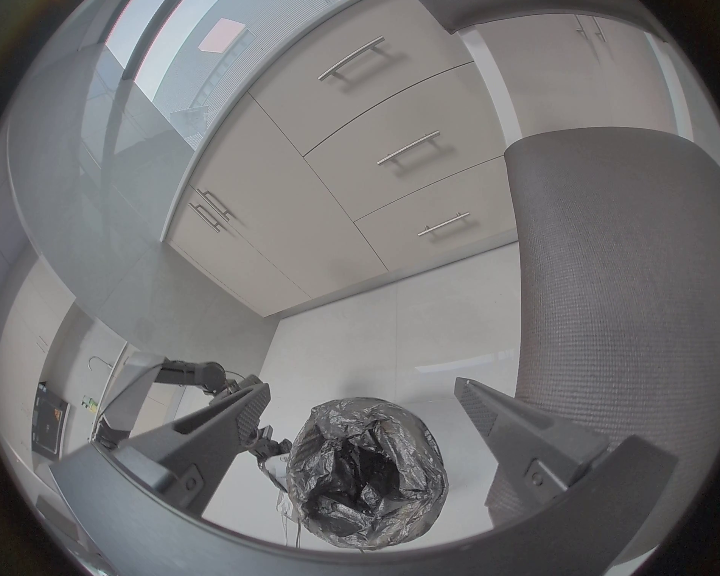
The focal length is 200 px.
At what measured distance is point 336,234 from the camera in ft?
1.915

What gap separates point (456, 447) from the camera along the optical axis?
1.100 ft

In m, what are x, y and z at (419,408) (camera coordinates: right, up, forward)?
(0.155, -0.311, 0.444)

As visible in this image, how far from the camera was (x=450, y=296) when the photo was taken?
60.9cm

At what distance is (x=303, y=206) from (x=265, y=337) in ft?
2.651

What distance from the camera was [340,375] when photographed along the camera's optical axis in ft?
2.145

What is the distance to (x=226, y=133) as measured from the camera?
1.179ft

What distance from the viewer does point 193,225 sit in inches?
23.41

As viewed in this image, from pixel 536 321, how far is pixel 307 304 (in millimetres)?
989

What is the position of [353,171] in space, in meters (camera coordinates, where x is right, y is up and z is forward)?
(-0.015, 0.283, 0.434)

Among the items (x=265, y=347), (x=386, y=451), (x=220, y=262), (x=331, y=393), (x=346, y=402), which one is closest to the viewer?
(x=386, y=451)

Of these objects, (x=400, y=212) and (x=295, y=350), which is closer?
(x=400, y=212)

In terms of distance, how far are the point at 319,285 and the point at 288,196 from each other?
0.373 meters

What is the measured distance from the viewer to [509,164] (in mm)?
156

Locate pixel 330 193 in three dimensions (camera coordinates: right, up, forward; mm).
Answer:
(-78, 249, 485)

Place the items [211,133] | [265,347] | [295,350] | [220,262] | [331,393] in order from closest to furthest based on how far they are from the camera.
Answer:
[211,133], [331,393], [220,262], [295,350], [265,347]

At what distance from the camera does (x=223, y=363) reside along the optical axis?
77.8 cm

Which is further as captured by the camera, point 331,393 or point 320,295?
point 320,295

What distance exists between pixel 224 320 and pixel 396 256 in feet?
2.837

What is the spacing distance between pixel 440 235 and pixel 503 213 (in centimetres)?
19.4

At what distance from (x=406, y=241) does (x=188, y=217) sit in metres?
0.799

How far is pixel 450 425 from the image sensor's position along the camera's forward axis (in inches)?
14.84

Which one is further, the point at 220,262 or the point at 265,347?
the point at 265,347
